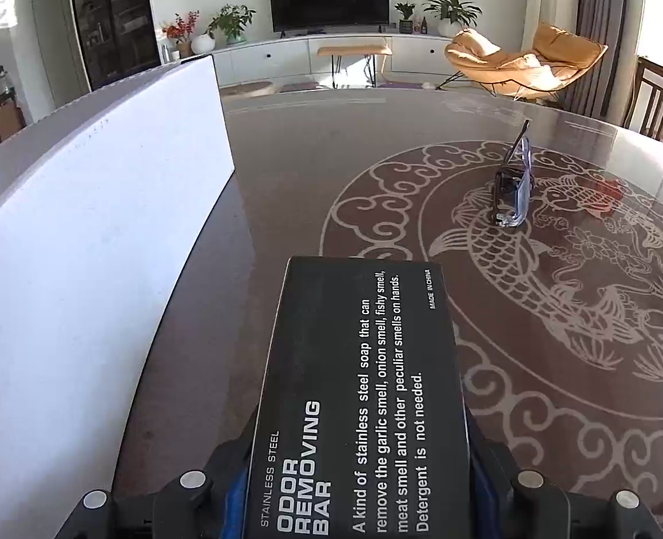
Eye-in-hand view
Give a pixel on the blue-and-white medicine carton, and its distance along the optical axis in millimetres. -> not in frame
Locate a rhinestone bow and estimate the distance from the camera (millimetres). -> not in this picture
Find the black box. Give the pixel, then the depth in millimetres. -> (361, 411), 89 mm
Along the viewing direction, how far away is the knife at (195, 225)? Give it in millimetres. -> not found
